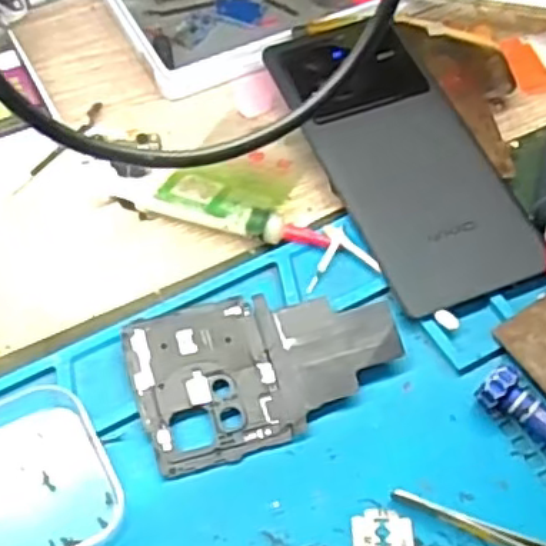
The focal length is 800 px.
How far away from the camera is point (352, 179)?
1.209 ft

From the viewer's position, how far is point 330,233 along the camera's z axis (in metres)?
0.354

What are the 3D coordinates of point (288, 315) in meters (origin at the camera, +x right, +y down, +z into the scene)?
(0.006, 0.018, 0.329)

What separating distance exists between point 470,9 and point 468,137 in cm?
8.7

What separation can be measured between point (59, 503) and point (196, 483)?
0.167 ft

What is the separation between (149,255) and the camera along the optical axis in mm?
362

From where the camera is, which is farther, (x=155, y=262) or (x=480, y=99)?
(x=480, y=99)

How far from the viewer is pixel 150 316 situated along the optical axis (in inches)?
12.91

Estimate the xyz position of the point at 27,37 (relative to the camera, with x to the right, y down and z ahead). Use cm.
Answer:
(-12.9, -12.2, 43.8)

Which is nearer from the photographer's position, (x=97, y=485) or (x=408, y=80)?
(x=97, y=485)

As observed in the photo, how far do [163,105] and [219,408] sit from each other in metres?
0.176

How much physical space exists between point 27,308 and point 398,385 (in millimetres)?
160

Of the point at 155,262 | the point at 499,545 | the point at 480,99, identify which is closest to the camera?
the point at 499,545

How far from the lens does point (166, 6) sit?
0.454 meters

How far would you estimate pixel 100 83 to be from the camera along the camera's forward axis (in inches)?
16.59

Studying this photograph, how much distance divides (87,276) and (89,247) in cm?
1.6

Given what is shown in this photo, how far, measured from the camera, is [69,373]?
0.316 m

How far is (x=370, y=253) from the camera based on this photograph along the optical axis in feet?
1.155

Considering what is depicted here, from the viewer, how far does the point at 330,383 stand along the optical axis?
1.029ft

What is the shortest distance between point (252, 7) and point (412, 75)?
103 mm

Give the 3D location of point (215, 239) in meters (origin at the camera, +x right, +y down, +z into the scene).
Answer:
(-0.026, -0.015, 0.367)

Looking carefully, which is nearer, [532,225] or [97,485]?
[97,485]

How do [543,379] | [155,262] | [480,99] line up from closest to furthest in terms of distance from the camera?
[543,379]
[155,262]
[480,99]
